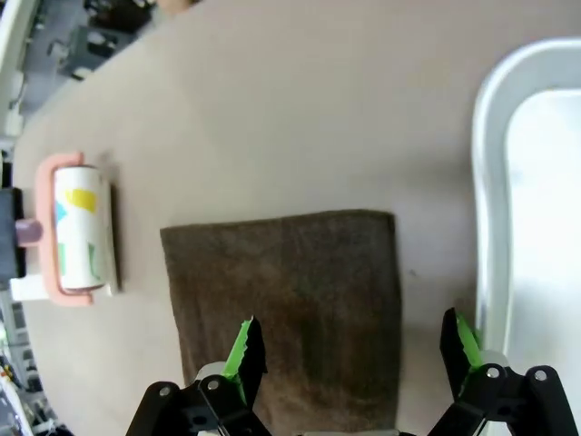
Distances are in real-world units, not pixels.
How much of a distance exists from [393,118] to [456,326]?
99 millimetres

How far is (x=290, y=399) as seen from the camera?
0.586 ft

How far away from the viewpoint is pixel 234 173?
0.659ft

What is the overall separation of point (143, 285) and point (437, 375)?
0.746ft

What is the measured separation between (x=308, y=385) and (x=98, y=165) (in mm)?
276

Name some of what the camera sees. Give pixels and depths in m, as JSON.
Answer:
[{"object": "cloth", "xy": [290, 301], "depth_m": 0.177}]

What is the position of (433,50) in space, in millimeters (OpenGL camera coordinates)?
(73, 87, -136)

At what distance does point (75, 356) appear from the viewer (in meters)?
0.366

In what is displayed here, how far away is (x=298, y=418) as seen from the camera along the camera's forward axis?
0.577 feet

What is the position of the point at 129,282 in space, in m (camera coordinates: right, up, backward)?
(-0.138, -0.049, -0.269)

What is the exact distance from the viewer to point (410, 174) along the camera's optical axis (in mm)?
148

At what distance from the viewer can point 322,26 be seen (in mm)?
165

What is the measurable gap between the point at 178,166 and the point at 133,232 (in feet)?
0.255

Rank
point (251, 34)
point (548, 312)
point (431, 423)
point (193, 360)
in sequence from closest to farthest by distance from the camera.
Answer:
point (548, 312), point (431, 423), point (251, 34), point (193, 360)

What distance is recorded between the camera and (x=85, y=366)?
35.0cm

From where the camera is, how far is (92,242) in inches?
9.54

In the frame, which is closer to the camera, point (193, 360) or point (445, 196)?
point (445, 196)

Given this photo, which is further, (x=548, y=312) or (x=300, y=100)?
(x=300, y=100)
